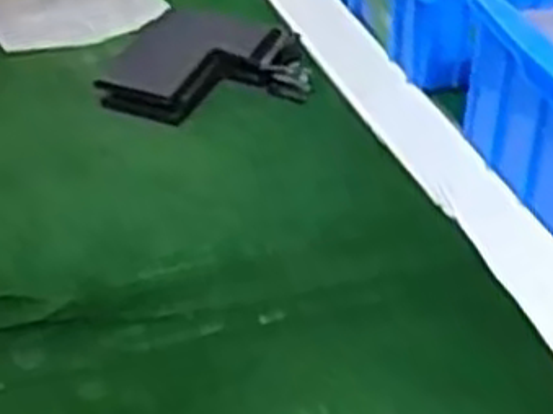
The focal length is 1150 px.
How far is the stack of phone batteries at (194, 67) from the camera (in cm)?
59.0
